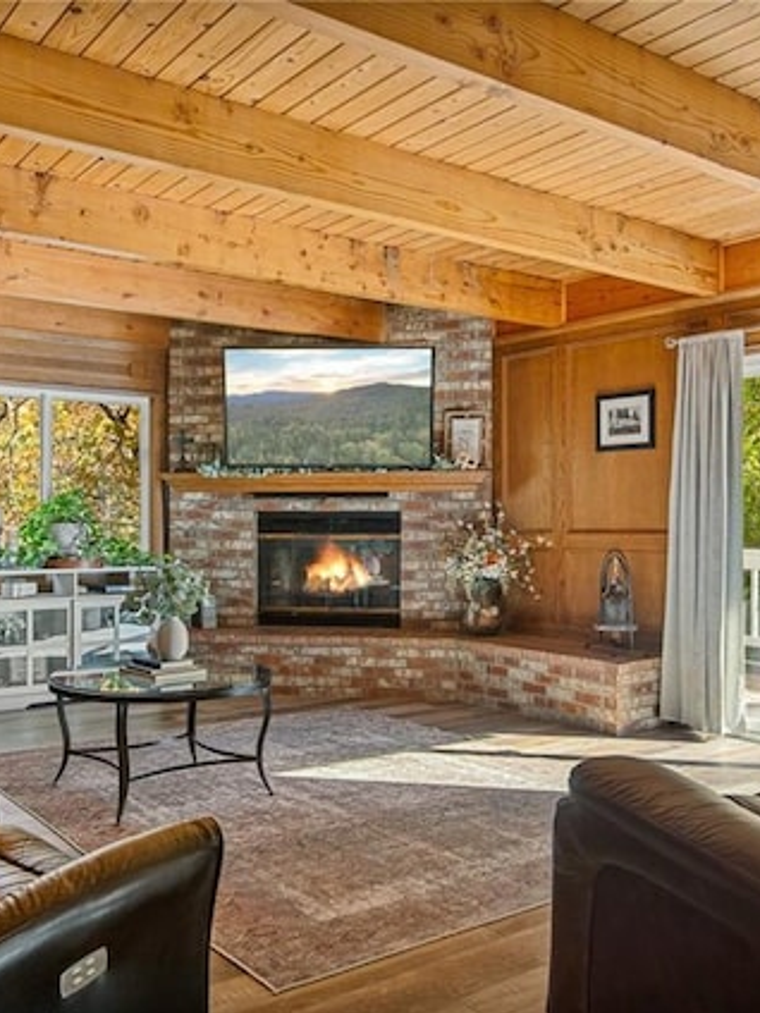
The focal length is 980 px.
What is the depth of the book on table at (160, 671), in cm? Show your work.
Edges: (122, 670), (208, 673)
True span ≈ 34.8 cm
Span in the image = √((208 − 122)² + (673 − 670)²) = 86 px
Depth = focal length × true span ÷ span in the image = 980 × 34.8 ÷ 86 = 396.6 cm
